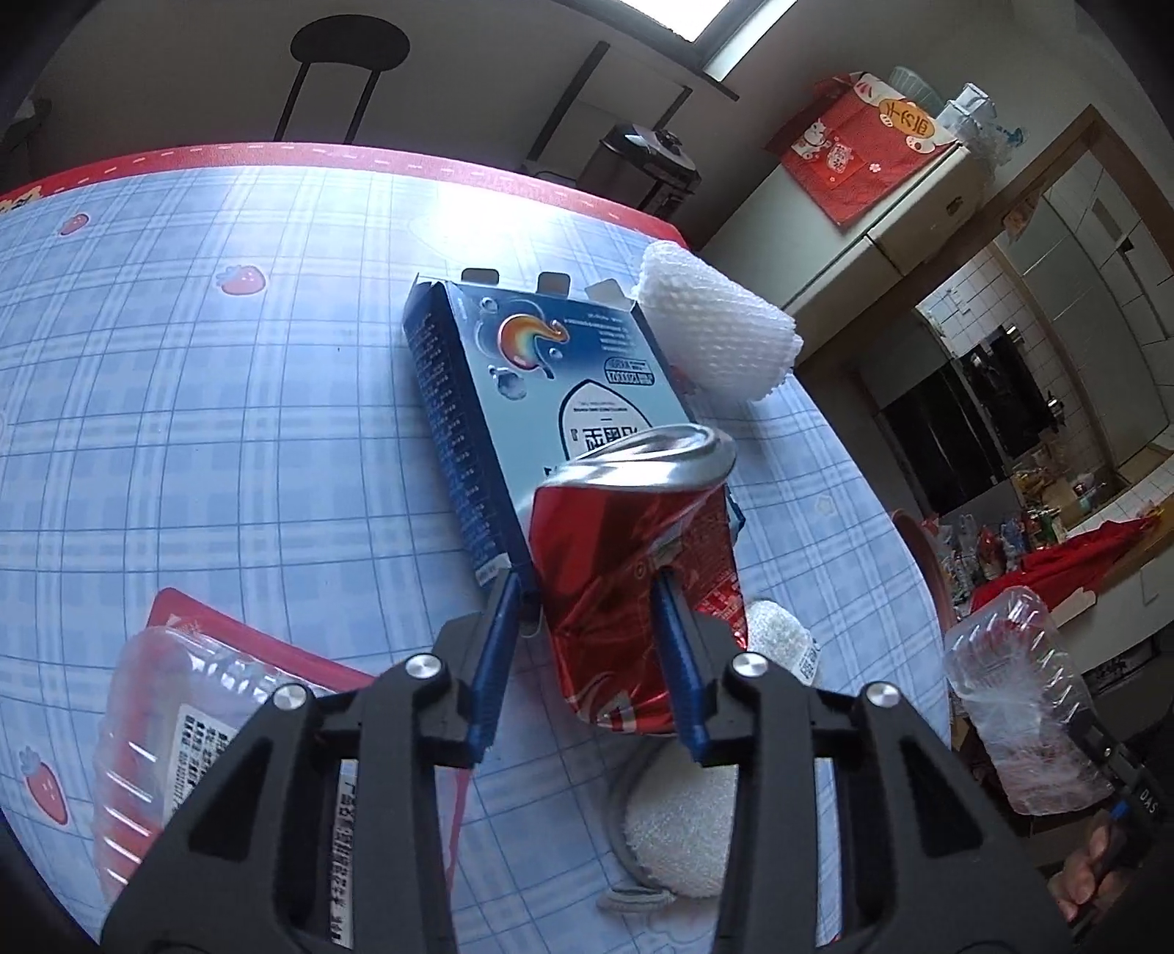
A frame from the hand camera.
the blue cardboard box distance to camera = 16.6 cm
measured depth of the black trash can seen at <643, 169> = 88.4 cm
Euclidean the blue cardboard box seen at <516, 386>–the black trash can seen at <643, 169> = 99.9 cm
